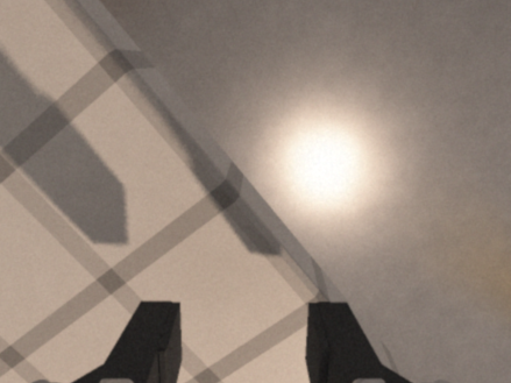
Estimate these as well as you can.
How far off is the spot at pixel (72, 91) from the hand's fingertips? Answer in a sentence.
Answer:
It's 8.8 cm.
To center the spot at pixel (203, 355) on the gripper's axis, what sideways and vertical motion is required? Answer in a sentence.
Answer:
Slide 1.5 cm to the left and 2.6 cm down.
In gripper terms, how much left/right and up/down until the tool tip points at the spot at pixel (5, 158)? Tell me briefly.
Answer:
Approximately 7.6 cm to the left and 4.8 cm up.
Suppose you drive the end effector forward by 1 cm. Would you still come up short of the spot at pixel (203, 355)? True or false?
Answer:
True.
